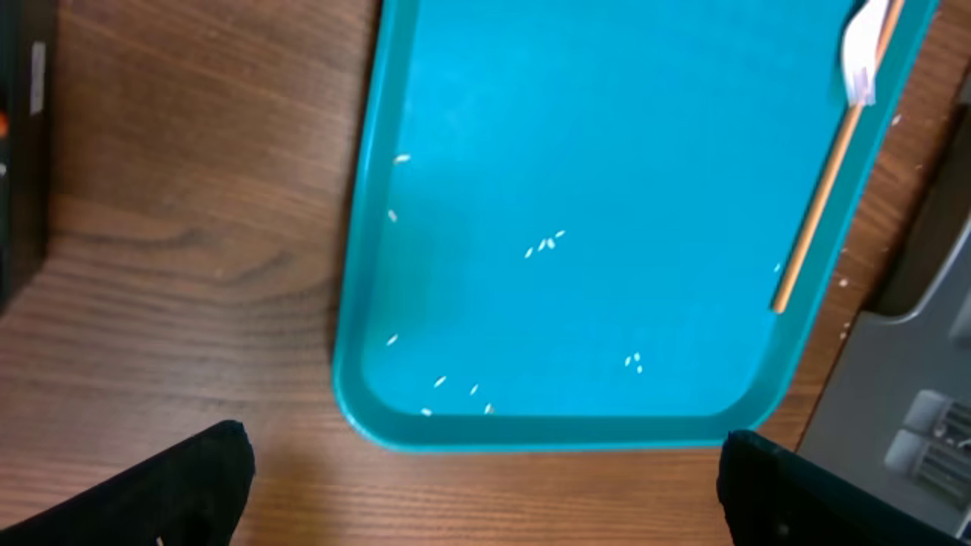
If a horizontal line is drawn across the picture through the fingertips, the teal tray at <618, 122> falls above it.
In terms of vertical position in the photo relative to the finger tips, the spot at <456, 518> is further down.
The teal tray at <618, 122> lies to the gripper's right.
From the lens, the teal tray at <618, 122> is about 253 mm away.
